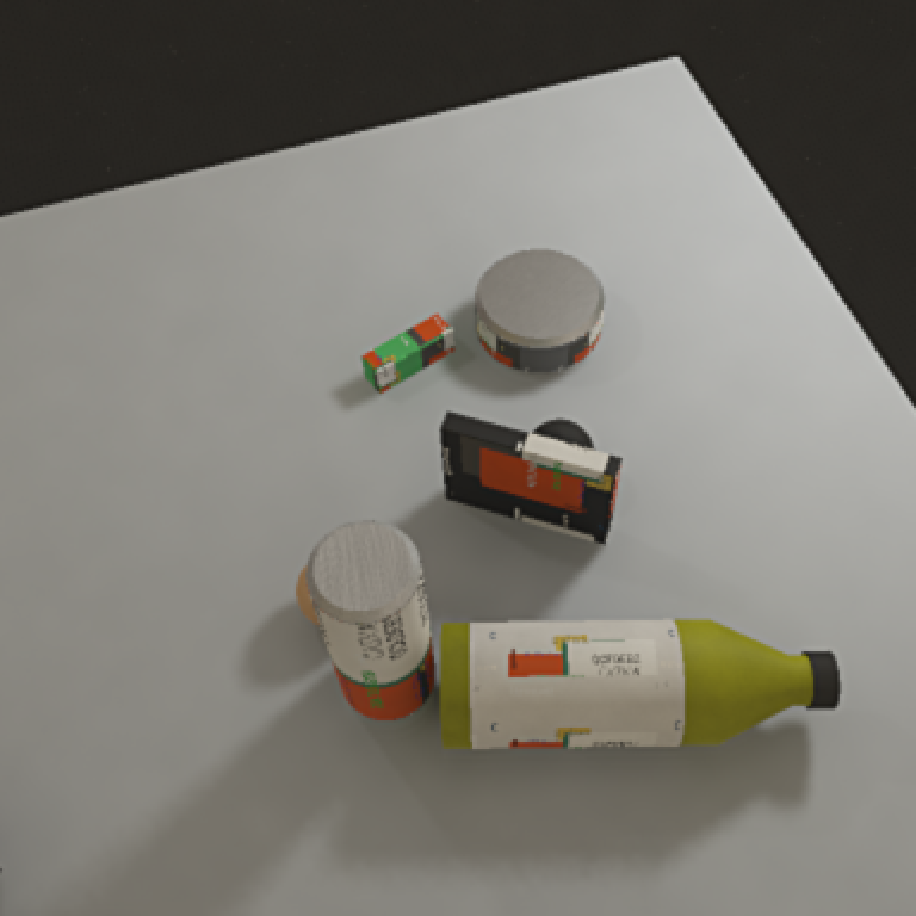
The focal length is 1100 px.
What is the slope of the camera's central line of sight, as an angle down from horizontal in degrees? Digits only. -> 57
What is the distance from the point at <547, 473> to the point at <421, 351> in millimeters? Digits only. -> 149
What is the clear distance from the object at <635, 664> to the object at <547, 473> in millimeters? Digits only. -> 66
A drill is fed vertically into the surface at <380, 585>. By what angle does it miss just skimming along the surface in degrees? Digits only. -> 90
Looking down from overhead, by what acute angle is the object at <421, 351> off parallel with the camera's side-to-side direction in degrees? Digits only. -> 35
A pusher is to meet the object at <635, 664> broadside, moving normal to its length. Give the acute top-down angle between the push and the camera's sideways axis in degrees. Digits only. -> 87
